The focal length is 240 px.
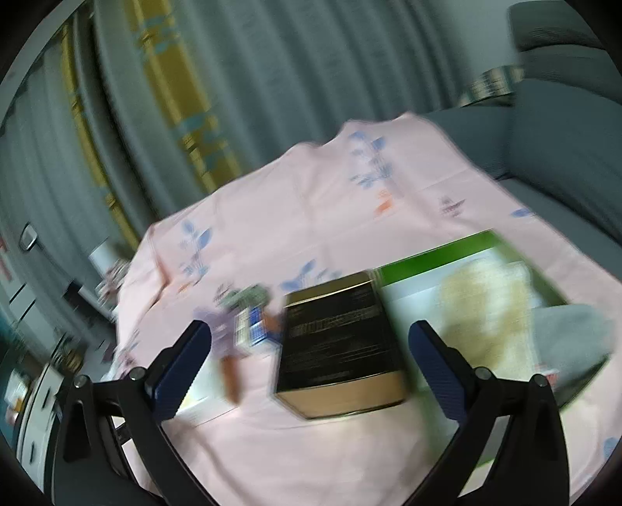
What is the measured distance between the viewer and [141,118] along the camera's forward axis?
0.781 metres

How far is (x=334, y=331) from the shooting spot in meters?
0.231

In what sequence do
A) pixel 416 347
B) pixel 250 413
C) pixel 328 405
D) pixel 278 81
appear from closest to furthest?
pixel 416 347 < pixel 328 405 < pixel 250 413 < pixel 278 81

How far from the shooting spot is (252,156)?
38.10 inches

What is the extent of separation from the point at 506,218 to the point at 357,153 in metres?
0.405

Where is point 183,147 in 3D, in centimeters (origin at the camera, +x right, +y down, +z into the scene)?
(-58.4, -48.7, 89.1)

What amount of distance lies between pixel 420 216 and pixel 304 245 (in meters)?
0.281

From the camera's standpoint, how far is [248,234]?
2.083 ft

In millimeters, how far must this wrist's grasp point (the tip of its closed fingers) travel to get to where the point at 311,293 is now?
167

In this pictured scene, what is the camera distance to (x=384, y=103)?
91.2cm

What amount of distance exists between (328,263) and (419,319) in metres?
0.235

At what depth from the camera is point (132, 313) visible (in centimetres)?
61.8

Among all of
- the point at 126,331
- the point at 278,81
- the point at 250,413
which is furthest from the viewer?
the point at 278,81

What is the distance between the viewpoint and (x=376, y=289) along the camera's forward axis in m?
0.262

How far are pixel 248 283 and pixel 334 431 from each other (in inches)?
15.52

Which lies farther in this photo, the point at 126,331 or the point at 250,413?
the point at 126,331

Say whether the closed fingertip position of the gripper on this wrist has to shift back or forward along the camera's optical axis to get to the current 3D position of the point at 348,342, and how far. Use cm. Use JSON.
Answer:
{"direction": "forward", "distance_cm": 8.5}

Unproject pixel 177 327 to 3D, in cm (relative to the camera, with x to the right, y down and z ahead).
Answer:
(-33.0, 17.7, 49.8)

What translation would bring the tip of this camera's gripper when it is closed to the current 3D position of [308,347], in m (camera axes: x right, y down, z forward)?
(-0.005, 0.056, 0.097)

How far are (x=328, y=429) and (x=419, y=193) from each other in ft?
1.639

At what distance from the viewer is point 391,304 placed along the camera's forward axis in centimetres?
33.9

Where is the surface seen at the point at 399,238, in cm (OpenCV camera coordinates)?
(18.1, -3.5, 47.0)

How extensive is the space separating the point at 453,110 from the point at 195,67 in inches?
42.18

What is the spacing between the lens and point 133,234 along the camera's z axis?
101.4 centimetres

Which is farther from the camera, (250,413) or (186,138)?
(186,138)

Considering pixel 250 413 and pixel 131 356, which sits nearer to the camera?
pixel 250 413

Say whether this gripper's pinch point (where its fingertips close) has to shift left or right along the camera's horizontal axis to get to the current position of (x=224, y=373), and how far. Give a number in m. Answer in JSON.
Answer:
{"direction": "left", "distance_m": 0.129}
